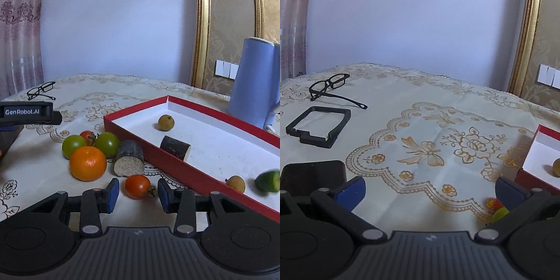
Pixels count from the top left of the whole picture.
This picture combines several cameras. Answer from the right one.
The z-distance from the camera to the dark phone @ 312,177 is 18.6 centimetres.
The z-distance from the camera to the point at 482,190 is 22.0 centimetres.
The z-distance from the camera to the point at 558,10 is 60.6 centimetres.
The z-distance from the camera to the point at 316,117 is 31.9 centimetres.
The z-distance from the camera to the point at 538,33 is 69.3 centimetres.
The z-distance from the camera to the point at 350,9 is 87.5 centimetres.
